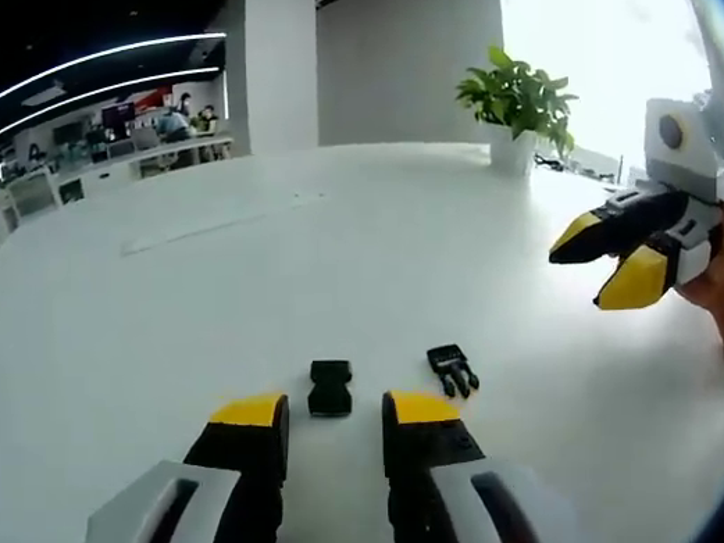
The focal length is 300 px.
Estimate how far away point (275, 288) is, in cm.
20.4
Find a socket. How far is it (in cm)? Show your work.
Position in the image: (331, 386)
Endpoints: (311, 388), (348, 388)
Size in pixels = 348 - 311 = 37 px
Physical size ≈ 1.6 cm
Depth = focal length * physical size / size in pixels = 300 * 1.6 / 37 = 13.0 cm
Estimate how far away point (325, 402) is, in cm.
11.5
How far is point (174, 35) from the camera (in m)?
2.91
